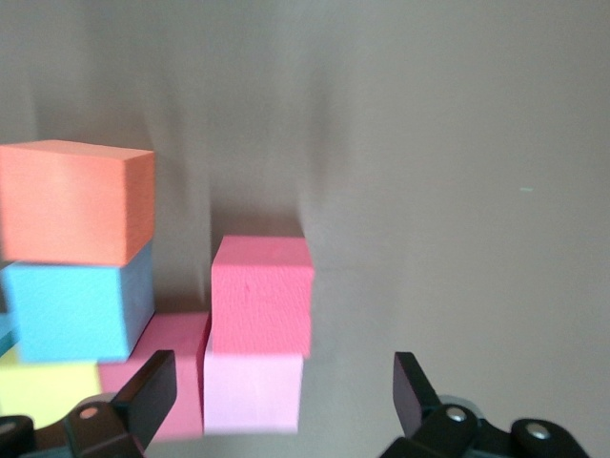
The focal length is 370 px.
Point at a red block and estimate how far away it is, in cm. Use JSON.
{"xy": [261, 274], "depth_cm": 20.6}
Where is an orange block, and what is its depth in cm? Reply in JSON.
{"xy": [77, 200], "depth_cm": 19.4}
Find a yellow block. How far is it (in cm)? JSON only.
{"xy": [41, 391], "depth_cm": 21.7}
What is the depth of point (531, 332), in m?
0.320
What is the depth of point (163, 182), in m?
0.252
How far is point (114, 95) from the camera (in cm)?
23.4
